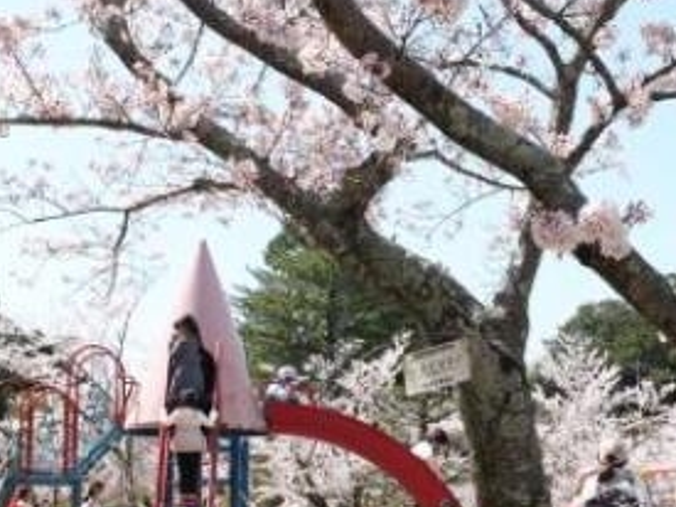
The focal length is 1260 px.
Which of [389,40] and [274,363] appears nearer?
[389,40]

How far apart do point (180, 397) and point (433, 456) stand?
3.96 meters

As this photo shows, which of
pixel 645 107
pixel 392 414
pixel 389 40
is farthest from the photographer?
pixel 392 414

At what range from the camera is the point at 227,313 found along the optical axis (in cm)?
1122

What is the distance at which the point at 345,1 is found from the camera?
183 inches

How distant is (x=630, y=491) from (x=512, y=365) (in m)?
2.13

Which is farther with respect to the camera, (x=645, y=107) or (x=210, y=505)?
(x=210, y=505)

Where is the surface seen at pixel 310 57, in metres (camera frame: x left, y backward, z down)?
(0.12, -5.81, -0.89)

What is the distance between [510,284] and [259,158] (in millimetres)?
1191

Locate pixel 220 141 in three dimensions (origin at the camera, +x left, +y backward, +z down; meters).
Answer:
(0.49, -5.45, -0.47)

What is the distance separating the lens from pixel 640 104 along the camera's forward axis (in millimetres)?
5441

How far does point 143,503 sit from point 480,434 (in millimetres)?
21160

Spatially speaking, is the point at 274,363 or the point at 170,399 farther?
the point at 274,363

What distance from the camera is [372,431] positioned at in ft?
37.7

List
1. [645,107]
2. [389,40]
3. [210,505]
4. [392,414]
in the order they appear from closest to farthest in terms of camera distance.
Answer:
[389,40], [645,107], [210,505], [392,414]

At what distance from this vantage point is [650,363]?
31.3 metres

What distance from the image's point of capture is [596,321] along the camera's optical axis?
1299 inches

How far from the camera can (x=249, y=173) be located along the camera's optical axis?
522cm

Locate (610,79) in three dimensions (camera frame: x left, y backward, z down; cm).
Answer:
(-114, -518, -72)

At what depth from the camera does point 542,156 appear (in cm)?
451

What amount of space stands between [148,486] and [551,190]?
21350mm

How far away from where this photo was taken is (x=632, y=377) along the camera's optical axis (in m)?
31.5

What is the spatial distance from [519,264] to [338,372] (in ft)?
77.2
